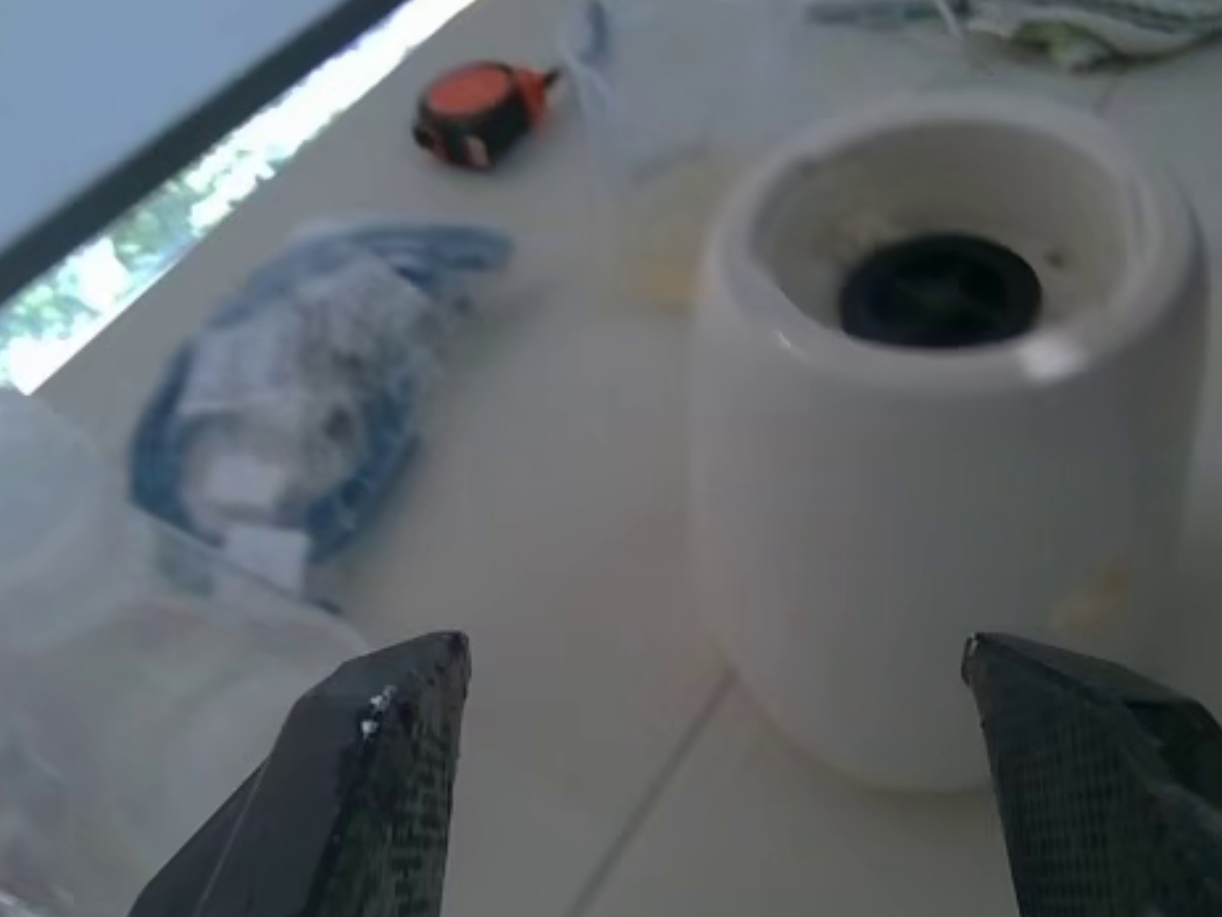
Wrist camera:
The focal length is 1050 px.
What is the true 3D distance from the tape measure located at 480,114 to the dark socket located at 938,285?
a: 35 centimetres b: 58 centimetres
a
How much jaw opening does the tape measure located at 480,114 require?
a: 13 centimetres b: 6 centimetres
b
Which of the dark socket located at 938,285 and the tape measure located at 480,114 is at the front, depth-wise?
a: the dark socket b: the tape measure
a
